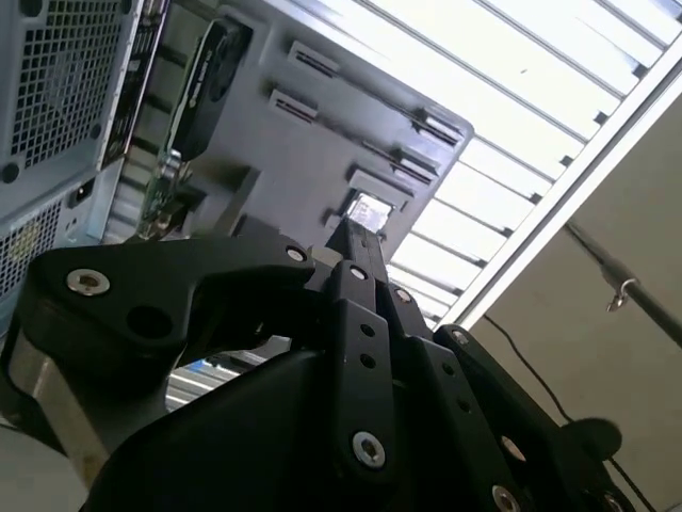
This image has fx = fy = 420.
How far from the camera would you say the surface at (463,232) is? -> 39.6 cm
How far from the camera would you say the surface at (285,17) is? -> 30.1 cm
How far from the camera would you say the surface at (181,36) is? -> 31.2 cm
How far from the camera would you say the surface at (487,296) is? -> 43.3 cm
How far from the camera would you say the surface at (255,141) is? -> 34.4 cm
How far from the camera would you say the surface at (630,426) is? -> 178.7 cm
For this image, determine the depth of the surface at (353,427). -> 6.5 cm
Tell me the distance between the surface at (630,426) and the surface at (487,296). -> 187.1 cm
